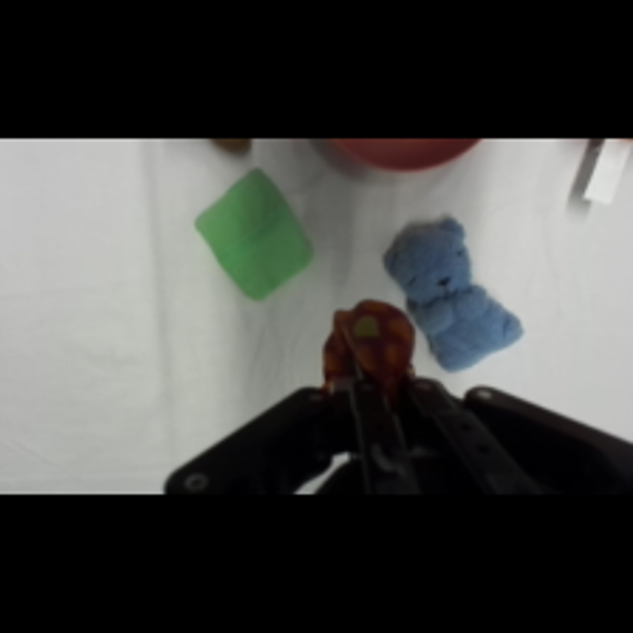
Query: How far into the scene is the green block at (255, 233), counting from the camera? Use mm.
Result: ~296mm.
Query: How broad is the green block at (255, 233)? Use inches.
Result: ~3.0in.
